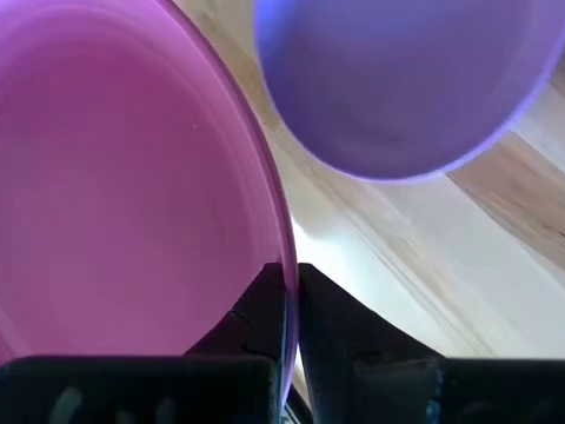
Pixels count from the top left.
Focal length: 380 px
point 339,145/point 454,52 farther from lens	Point 339,145.
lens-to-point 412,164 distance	24 cm.
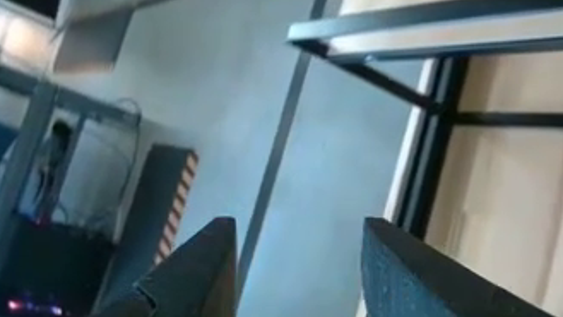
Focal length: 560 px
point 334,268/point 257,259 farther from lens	Point 257,259.
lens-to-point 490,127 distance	42 cm.
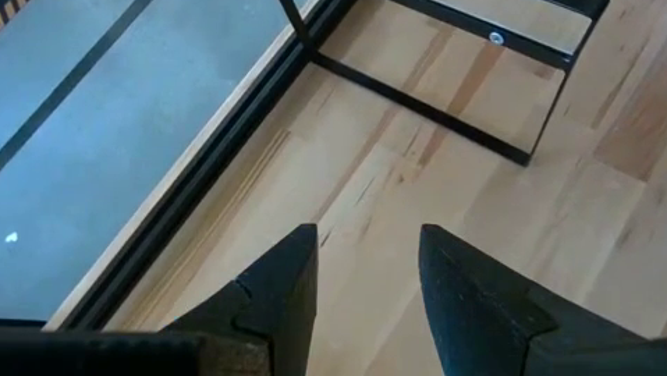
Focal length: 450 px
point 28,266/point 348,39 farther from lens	Point 28,266.
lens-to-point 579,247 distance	30 cm.
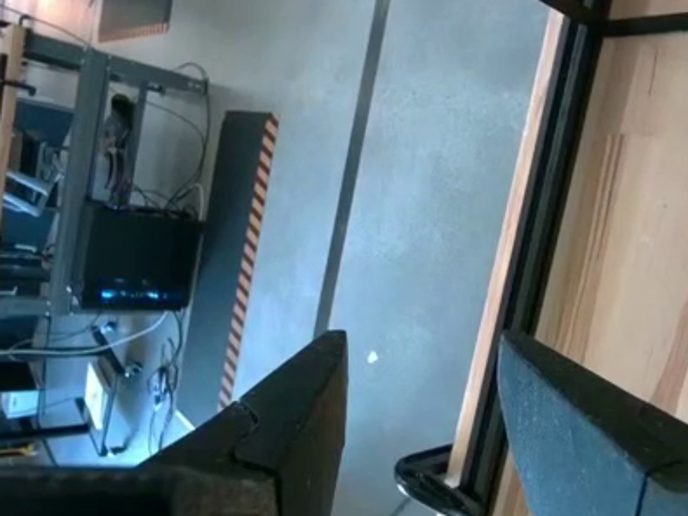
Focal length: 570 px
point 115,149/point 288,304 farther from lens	Point 115,149.
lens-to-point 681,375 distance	30 cm.
